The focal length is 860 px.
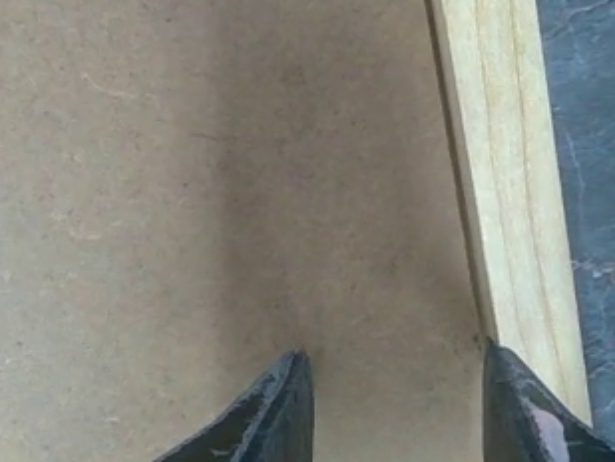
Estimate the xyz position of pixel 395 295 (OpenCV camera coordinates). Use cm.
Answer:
(1.6, 1.2, 15.7)

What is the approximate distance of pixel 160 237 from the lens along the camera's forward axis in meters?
0.15

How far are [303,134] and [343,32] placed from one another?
0.060 feet

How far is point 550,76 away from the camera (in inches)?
6.02

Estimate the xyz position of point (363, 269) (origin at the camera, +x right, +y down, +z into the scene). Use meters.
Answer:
(0.010, 0.007, 0.155)

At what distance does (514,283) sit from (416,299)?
0.72 inches

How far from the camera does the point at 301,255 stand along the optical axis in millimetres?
154

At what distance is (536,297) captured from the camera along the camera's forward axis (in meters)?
0.16

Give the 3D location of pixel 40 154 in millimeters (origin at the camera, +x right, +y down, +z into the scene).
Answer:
(-43, -12, 147)

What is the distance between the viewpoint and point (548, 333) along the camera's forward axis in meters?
0.16

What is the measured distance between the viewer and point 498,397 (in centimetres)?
11.6

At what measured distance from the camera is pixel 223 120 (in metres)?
0.15

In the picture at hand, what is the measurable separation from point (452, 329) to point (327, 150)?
0.04m

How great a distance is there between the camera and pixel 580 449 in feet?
0.31

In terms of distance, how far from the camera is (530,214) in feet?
0.51

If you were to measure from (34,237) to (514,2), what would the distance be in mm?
90

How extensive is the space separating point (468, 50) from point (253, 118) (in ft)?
0.13

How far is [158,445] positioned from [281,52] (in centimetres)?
7.3
